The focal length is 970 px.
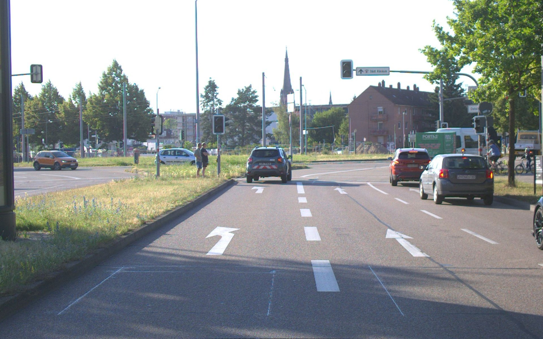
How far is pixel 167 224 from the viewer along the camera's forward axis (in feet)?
62.2

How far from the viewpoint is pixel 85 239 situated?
1378cm

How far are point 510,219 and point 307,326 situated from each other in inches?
571

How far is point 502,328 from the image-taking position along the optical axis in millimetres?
8516

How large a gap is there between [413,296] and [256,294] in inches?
66.6

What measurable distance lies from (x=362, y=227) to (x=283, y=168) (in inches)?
910

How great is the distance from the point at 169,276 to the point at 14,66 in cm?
476

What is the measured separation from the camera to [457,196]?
91.3 feet

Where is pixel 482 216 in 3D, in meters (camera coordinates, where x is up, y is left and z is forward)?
(-1.20, -5.11, 23.28)

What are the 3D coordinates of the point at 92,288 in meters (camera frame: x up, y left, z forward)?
(-1.37, 1.99, 10.86)

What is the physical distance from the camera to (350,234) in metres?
17.9

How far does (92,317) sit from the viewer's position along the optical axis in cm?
911

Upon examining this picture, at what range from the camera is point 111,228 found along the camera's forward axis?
1557 centimetres

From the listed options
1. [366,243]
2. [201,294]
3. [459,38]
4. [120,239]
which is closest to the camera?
[201,294]

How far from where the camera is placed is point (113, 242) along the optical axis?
1419 centimetres

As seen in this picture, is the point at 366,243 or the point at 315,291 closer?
the point at 315,291

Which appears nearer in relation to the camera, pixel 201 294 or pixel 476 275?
pixel 201 294

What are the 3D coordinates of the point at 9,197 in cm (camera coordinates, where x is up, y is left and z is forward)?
(-46, 392, 1458)

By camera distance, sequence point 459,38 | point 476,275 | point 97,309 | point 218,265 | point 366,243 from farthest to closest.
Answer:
point 459,38 > point 366,243 > point 218,265 > point 476,275 > point 97,309

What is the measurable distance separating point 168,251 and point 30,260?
362 centimetres

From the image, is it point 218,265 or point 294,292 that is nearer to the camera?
point 294,292

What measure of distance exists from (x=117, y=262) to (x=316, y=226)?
22.9 ft

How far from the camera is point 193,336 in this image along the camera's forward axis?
8189mm
